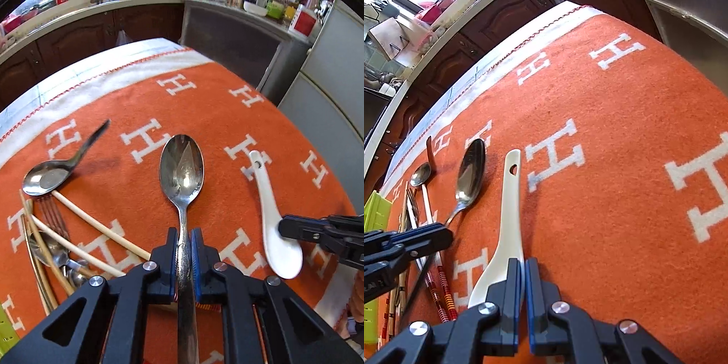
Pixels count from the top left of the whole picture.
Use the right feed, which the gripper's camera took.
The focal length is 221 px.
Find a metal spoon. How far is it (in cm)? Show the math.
Pixel: (470, 174)
Edge pixels: (462, 210), (479, 138)
Span in the image = √((479 − 462)² + (210 − 138)²) = 74 px
True span ≈ 6.8 cm
Depth = focal length × true span / span in the image = 221 × 6.8 / 74 = 20.3 cm
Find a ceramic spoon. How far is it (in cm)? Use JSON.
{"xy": [508, 218], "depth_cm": 13.5}
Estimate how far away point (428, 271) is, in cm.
20.4
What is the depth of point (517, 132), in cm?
19.3
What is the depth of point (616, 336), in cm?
6.3
